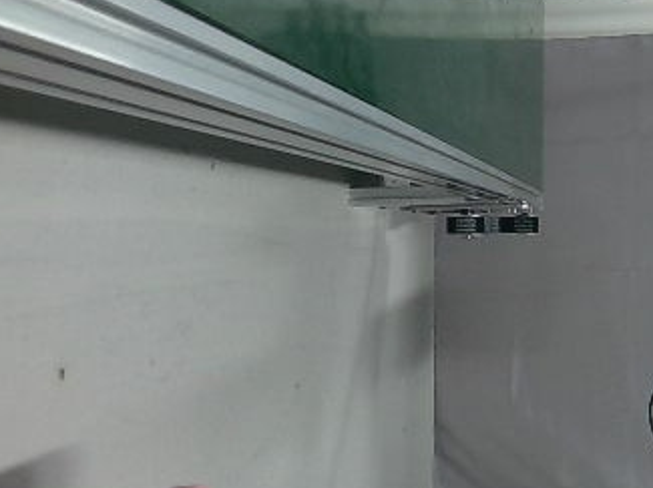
1. Need depth of the desk located at column 260, row 356 from the camera.
(A) 47.3 centimetres
(B) 80.8 centimetres
B
2. For this image, determine the depth of pixel column 41, row 318.
(A) 112.6 centimetres
(B) 11.3 centimetres
(C) 52.4 centimetres
(D) 24.4 centimetres
C
3. Measure the desk located at column 260, row 356 to pixel column 41, row 318, straight line.
(A) 21.6 centimetres
(B) 43.2 centimetres
(C) 30.5 centimetres
C
